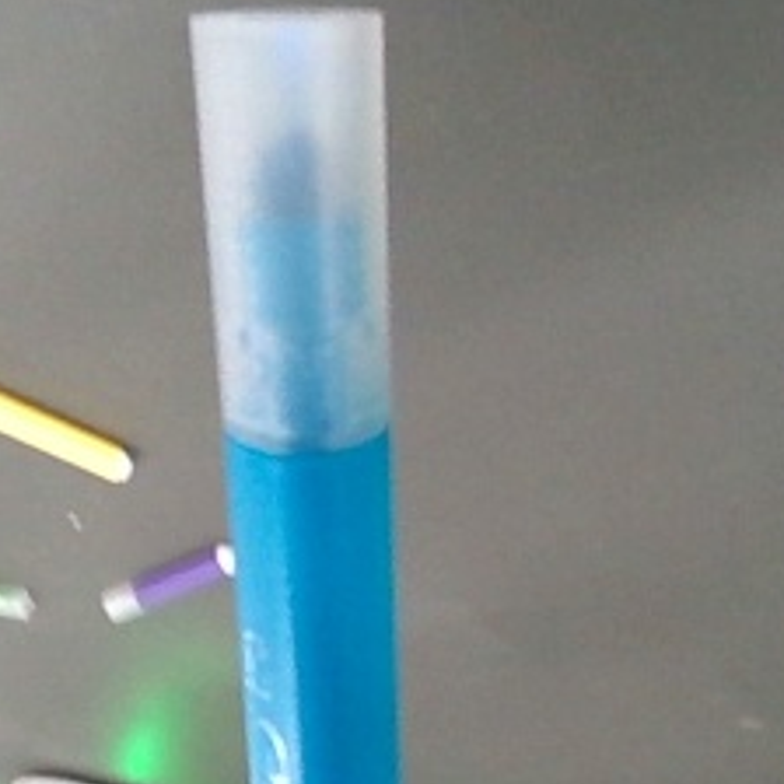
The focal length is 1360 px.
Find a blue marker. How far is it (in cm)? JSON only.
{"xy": [292, 106], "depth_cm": 11.1}
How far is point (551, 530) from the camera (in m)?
0.69
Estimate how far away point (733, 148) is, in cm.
45.2
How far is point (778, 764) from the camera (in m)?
0.91
